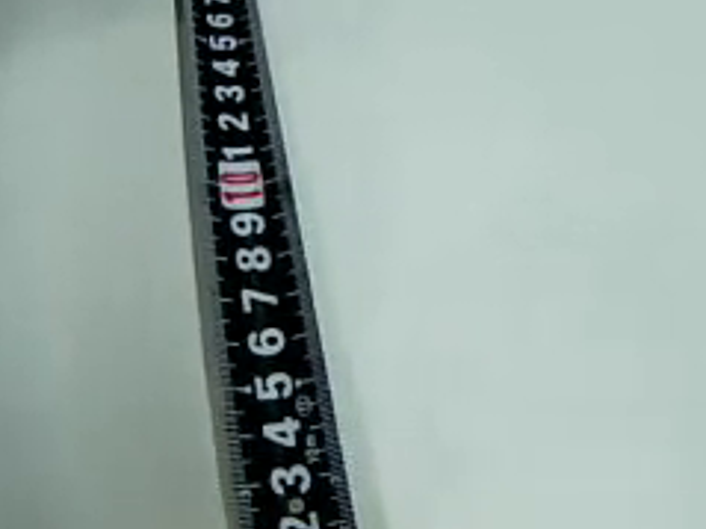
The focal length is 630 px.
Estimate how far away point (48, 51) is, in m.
0.187
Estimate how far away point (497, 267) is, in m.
0.151
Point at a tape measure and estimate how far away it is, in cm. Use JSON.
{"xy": [282, 450], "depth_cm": 12.5}
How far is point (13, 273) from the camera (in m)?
0.157
